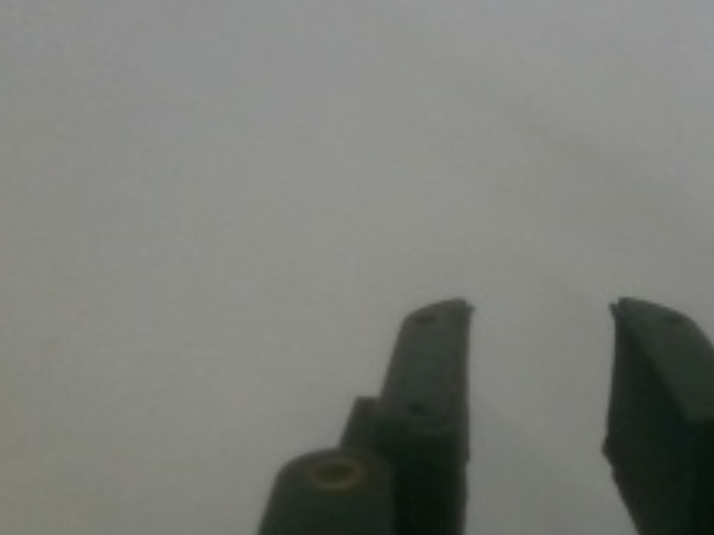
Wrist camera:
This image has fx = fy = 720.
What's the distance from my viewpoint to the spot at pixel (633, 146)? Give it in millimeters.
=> around 173 millimeters
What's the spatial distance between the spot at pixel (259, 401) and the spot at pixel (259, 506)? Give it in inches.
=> around 0.9 inches
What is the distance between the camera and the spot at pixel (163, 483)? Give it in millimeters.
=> around 159 millimeters
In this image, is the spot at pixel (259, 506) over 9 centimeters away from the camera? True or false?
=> true
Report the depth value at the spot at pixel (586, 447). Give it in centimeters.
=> around 14.3 centimeters
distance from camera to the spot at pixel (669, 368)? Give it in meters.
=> around 0.078 meters
